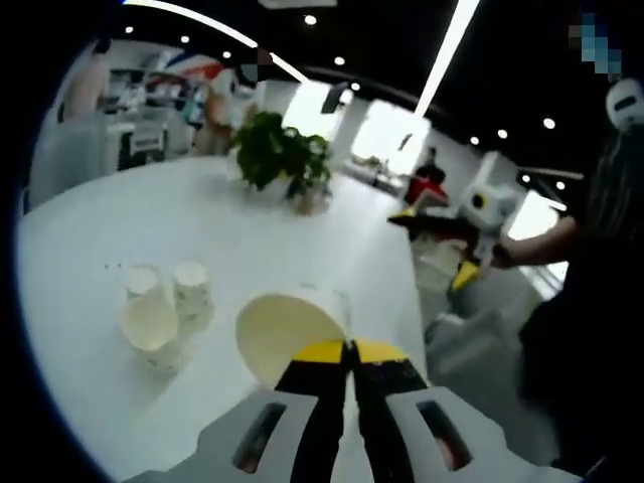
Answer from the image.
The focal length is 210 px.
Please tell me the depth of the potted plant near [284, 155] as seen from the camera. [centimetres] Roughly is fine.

59

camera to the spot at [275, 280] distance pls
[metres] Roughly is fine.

0.41

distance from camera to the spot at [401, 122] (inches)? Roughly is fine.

182

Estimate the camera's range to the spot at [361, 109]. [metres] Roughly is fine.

4.70

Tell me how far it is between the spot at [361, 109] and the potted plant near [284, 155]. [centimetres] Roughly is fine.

530

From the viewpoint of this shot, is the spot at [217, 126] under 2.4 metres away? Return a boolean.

true

